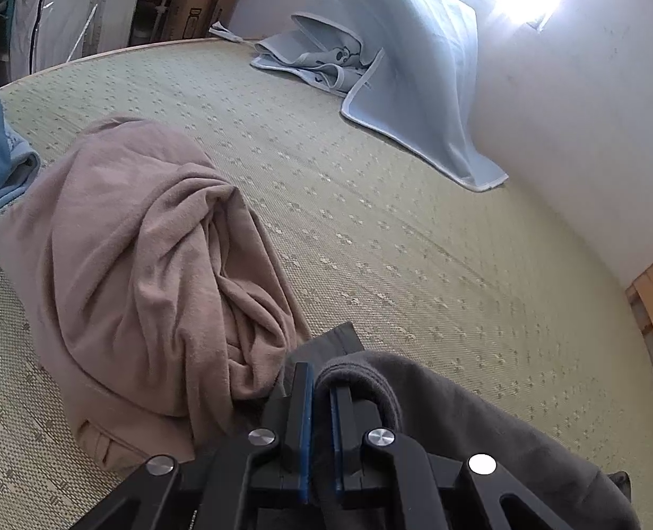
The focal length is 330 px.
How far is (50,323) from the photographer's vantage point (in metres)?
0.124

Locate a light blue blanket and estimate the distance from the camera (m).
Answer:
(407,60), 0.707 m

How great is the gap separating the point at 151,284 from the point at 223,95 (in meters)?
0.460

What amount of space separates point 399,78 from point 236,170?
629mm

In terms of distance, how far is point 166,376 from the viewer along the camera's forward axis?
14.0 centimetres

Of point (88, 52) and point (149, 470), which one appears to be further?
point (88, 52)

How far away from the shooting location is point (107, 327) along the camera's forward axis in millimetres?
134

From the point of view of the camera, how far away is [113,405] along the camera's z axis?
13.1 cm

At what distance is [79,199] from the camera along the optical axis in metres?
0.145

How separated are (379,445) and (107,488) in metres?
0.161

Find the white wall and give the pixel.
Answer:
(614, 107)

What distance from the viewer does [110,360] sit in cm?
13.2

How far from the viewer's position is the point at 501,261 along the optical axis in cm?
49.4

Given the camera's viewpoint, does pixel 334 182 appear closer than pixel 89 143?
No

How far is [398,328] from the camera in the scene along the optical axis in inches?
11.46

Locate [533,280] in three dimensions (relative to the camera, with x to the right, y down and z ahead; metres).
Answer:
(0.383, 0.022, 0.517)

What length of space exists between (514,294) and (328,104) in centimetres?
51.9

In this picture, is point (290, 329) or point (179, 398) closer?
point (179, 398)

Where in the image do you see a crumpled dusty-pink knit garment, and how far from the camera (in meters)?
(147,261), 0.144 meters

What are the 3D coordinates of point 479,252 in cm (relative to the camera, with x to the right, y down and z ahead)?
(23.9, -2.3, 47.3)
